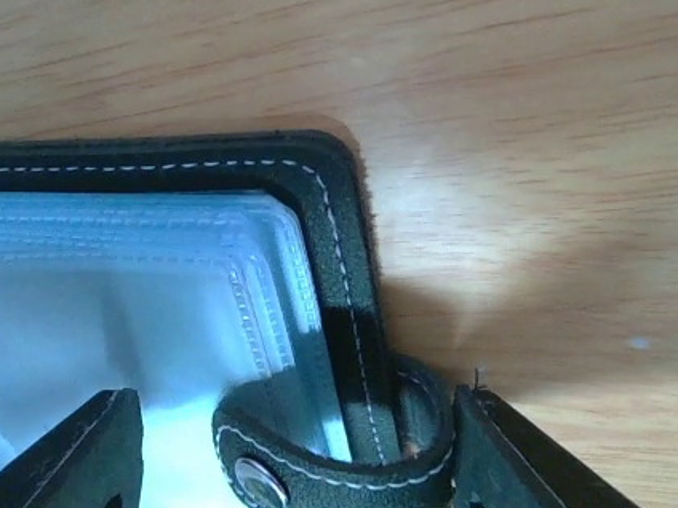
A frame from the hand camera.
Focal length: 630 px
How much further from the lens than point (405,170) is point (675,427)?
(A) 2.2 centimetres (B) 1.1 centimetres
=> A
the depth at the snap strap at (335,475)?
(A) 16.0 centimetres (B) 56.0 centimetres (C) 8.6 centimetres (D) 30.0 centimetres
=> C
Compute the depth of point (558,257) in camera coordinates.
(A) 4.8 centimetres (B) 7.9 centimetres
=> B
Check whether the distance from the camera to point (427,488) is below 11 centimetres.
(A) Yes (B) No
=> A
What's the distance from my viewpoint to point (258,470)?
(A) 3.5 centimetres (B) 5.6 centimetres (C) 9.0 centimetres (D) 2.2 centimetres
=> C
